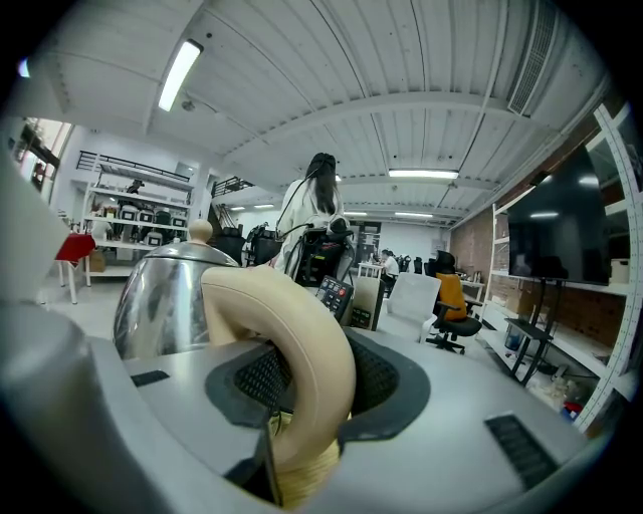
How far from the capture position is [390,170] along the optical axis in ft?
7.703

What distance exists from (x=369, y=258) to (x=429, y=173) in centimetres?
332.9

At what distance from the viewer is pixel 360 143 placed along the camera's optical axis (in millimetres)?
2275

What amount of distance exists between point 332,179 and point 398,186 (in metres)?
3.601

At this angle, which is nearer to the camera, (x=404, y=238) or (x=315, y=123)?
(x=315, y=123)

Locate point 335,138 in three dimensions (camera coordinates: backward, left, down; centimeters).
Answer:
(-225.8, -28.6, -202.7)

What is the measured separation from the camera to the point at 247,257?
104.26 inches

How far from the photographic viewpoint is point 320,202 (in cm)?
73.7

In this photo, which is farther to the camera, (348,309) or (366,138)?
(366,138)

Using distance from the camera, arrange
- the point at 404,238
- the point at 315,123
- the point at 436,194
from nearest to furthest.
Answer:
1. the point at 315,123
2. the point at 436,194
3. the point at 404,238

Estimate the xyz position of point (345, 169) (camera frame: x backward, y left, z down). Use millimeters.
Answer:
(-3280, -625, -2010)

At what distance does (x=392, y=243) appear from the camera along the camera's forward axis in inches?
191.55

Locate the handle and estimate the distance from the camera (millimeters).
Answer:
(302, 350), 70 millimeters

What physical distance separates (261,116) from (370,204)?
4112mm

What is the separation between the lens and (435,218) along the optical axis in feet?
13.663

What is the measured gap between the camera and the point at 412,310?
4.193ft

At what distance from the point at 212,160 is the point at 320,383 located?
4332mm

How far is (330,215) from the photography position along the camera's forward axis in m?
0.734
